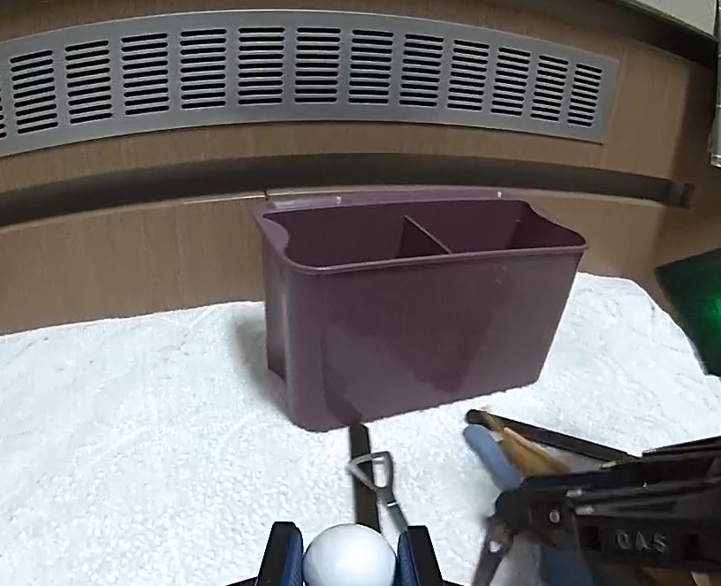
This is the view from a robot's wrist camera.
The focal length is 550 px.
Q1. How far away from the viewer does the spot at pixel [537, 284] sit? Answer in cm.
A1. The spot at pixel [537, 284] sits about 30 centimetres away.

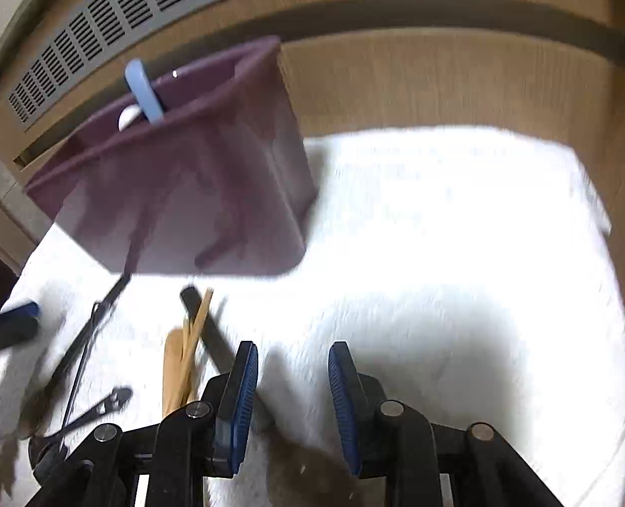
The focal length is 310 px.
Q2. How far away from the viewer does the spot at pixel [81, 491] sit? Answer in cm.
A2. The spot at pixel [81, 491] sits about 4 centimetres away.

